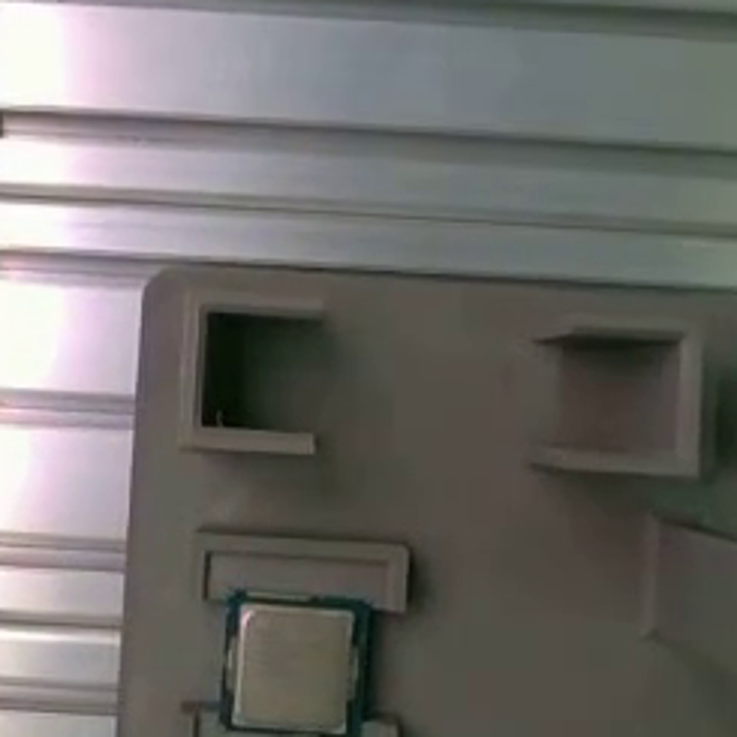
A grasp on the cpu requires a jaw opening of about 3.7 cm.
